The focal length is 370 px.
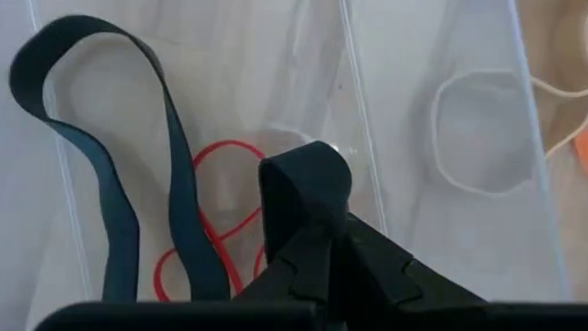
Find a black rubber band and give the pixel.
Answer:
(100,150)

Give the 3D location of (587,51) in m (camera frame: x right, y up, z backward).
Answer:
(0.115, 0.045, -0.143)

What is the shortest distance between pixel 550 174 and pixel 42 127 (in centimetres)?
20.3

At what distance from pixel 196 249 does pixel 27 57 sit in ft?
0.30

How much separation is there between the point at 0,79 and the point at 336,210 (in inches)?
5.38

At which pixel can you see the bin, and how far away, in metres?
[339,70], 0.146 metres

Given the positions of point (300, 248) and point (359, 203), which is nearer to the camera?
point (300, 248)

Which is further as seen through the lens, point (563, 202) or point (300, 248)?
point (563, 202)

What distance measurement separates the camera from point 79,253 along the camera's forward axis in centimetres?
13.9

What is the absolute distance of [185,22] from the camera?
14.3 cm

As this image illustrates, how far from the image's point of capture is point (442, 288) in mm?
63

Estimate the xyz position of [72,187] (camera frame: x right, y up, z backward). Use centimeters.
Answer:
(-8.4, -0.8, -14.0)

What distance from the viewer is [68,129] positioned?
136mm

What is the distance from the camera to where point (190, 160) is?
0.14m

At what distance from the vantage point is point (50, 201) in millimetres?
139

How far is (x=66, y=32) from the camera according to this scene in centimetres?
13.5

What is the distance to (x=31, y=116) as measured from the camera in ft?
0.46

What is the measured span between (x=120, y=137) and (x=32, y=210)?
0.139 feet
